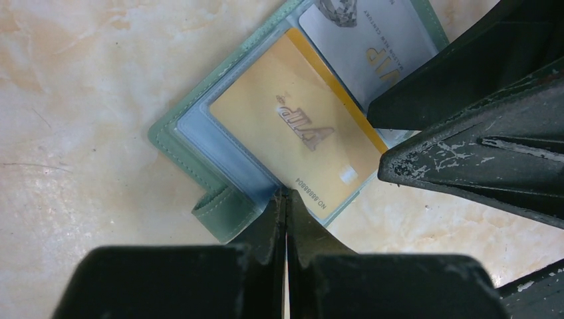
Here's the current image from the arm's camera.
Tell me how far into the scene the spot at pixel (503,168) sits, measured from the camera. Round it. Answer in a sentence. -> The depth of the spot at pixel (503,168) is 4 in.
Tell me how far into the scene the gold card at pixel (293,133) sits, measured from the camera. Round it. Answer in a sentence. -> The depth of the gold card at pixel (293,133) is 6 in.
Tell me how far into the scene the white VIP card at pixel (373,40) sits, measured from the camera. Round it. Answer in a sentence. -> The depth of the white VIP card at pixel (373,40) is 6 in.
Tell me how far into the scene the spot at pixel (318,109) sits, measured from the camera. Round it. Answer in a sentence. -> The depth of the spot at pixel (318,109) is 6 in.
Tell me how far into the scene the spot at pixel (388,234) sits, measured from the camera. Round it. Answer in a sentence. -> The depth of the spot at pixel (388,234) is 7 in.
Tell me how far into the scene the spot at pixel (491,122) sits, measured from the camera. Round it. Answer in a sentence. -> The depth of the spot at pixel (491,122) is 4 in.
